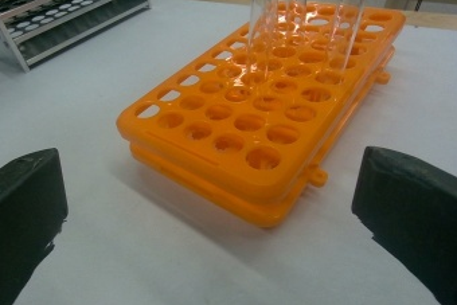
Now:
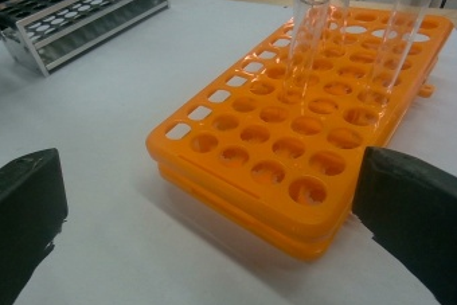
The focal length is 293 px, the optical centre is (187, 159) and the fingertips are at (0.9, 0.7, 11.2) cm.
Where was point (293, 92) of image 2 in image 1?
[257, 75]
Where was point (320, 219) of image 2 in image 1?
[272, 181]
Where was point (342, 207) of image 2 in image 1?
[293, 171]
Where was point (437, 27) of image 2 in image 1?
[390, 19]
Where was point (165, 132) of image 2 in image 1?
[136, 112]
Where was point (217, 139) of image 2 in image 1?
[183, 116]
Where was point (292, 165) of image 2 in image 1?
[250, 137]
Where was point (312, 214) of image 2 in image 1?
[265, 177]
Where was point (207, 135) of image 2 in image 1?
[174, 113]
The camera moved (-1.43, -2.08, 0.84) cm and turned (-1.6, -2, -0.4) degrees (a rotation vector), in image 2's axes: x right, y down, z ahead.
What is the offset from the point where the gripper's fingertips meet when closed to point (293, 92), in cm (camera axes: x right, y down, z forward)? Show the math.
Match in image 1: (257, 75)
Lens distortion: small
With the camera's turn undone = (257, 75) rotated by (1.6, 2, 0.4) degrees = (269, 66)
Shift in y = 66 - 92 = -26 px
Pixels from centre = 66 - 159 = -93 px
Depth = (focal length · move down - pixels from centre · move ahead) / shift = (293 · (-2.08) - (-93) · 0.84) / (-26) = (-609.44 - (-78.12)) / (-26) = -531.32 / (-26) = 20.4 cm
Right of the camera = (x - centre x) · depth / focal length = (293 - 187) · 20.4 / 293 = 7.4 cm
Down from the camera = (y - centre y) · depth / focal length = (92 - 159) · 20.4 / 293 = -4.7 cm
Offset = (right, down, depth) - fingertips = (7.4, -4.7, 20.4) - (0.9, 0.7, 11.2) = (6.5, -5.4, 9.2) cm
Between the fingers? no
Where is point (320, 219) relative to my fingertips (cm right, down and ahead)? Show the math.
Match in image 1: (272, 181)
Lens distortion: small
With the camera's turn undone = (272, 181) rotated by (1.6, 2, 0.4) degrees = (283, 174)
Shift in y = 174 - 219 = -45 px
Pixels from centre = 174 - 159 = 15 px
Depth = (focal length · move down - pixels from centre · move ahead) / shift = (293 · (-2.08) - 15 · 0.84) / (-45) = (-609.44 - 12.6) / (-45) = -622.04 / (-45) = 13.8 cm
Right of the camera = (x - centre x) · depth / focal length = (320 - 187) · 13.8 / 293 = 6.3 cm
Down from the camera = (y - centre y) · depth / focal length = (219 - 159) · 13.8 / 293 = 2.8 cm
Offset = (right, down, depth) - fingertips = (6.3, 2.8, 13.8) - (0.9, 0.7, 11.2) = (5.4, 2.1, 2.6) cm
Between the fingers? no
